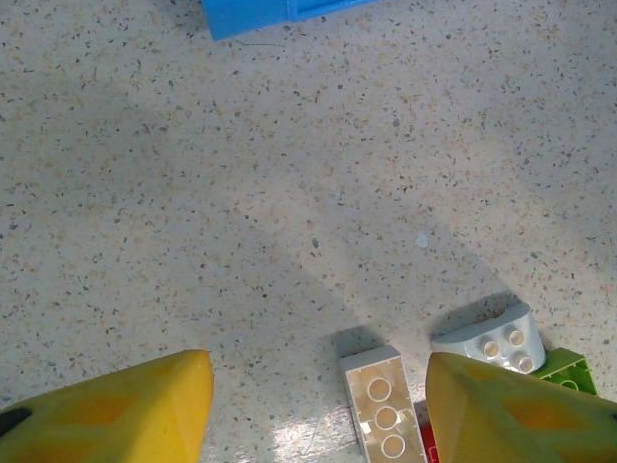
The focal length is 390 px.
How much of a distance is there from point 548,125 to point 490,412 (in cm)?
23.3

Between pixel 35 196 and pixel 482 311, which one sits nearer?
pixel 35 196

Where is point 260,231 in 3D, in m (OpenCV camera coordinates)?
(-0.027, 0.000, 0.221)

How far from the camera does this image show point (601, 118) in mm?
242

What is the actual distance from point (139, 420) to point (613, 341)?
0.947 feet

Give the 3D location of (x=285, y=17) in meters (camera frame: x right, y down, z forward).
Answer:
(-0.012, -0.108, 0.194)

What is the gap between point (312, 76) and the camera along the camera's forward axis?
0.224 meters

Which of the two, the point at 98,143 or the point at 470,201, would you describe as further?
the point at 470,201

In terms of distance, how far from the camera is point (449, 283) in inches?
9.13

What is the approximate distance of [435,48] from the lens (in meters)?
0.231

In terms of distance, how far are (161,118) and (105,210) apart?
59mm

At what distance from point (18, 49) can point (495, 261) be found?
0.294 meters

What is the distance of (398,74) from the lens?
22.9cm

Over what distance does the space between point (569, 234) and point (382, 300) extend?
12.7 centimetres

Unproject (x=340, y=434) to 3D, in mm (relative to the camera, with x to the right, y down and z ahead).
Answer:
(19, 118, 225)

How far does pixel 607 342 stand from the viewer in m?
0.242

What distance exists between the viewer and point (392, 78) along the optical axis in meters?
0.228

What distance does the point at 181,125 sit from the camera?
216 mm

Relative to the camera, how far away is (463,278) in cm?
23.3

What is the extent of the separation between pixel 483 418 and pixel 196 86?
211mm
